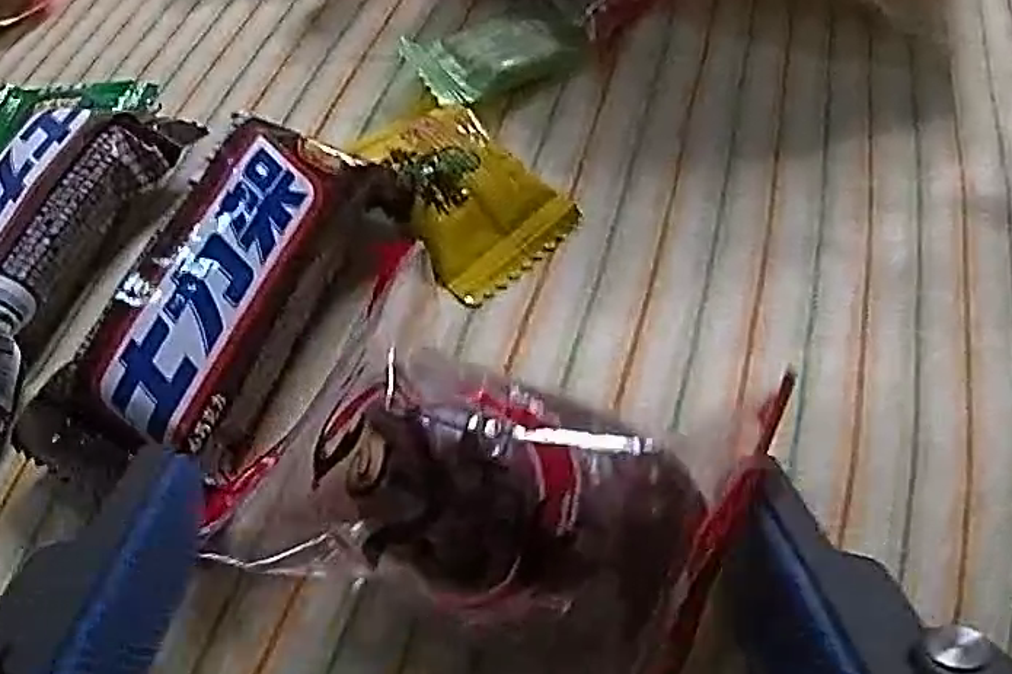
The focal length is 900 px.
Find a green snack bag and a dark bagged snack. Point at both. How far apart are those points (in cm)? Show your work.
Green snack bag: at (487, 60), depth ≈ 18.7 cm
Dark bagged snack: at (2, 270), depth ≈ 15.1 cm
Gap in the image plane ≈ 10.0 cm
Depth gap = 18.7 − 15.1 = 3.6 cm
Distance = √(gap in the image plane² + depth gap²) = √(10.0² + 3.6²) = 10.6 cm
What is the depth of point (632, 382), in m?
0.14
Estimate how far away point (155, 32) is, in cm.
22.5
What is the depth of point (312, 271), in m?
0.15
